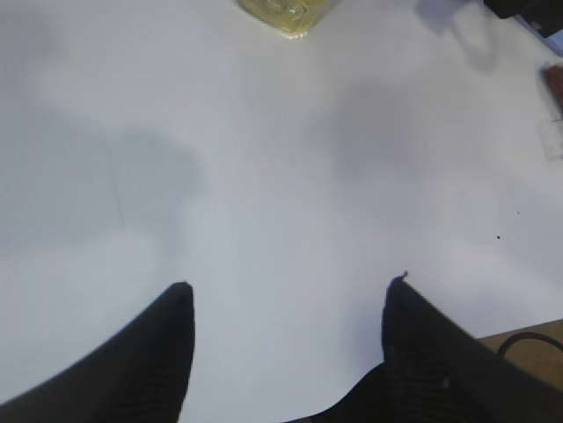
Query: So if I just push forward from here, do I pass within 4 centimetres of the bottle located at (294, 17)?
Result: no
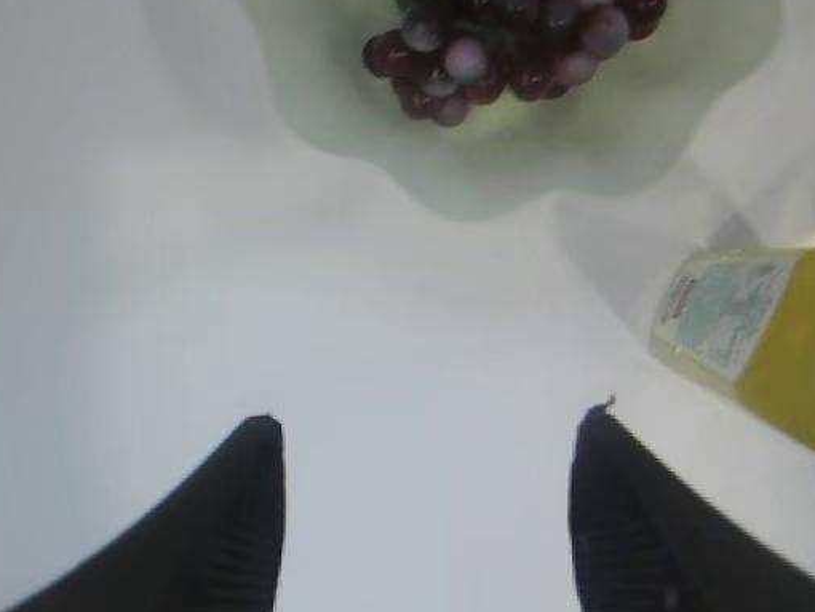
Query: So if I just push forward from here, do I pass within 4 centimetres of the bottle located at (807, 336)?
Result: no
